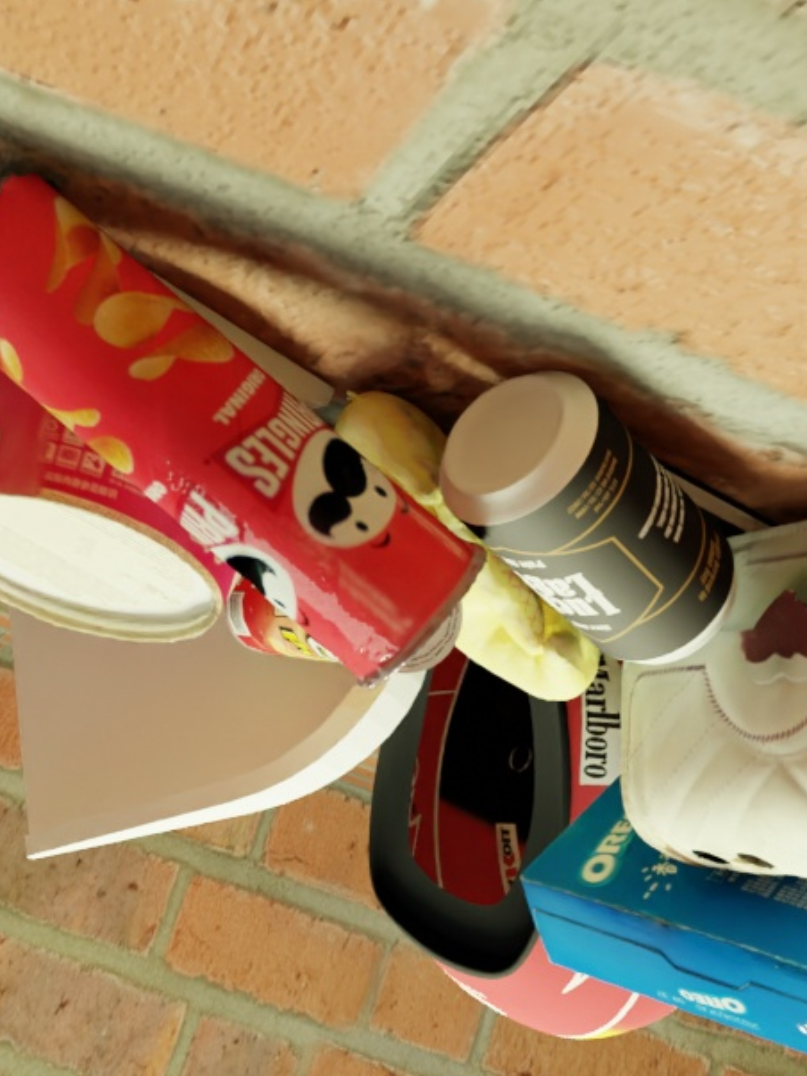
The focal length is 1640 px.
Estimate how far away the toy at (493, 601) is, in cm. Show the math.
Edge pixels: (349, 396), (566, 700)
True size across the line of sight ≈ 17.1 cm
Apparent size = √((566 - 349)² + (700 - 396)²) = 374 px
Distance = focal length × true size / apparent size = 1640 × 17.1 / 374 = 75.0 cm
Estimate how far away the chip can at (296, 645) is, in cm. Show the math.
Edge pixels: (224, 610), (457, 640)
True size across the line of sight ≈ 11.2 cm
Apparent size = √((457 - 224)² + (640 - 610)²) = 235 px
Distance = focal length × true size / apparent size = 1640 × 11.2 / 235 = 78.2 cm
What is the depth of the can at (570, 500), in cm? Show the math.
Edge pixels: (472, 402), (707, 642)
True size across the line of sight ≈ 13.6 cm
Apparent size = √((707 - 472)² + (642 - 402)²) = 336 px
Distance = focal length × true size / apparent size = 1640 × 13.6 / 336 = 66.4 cm
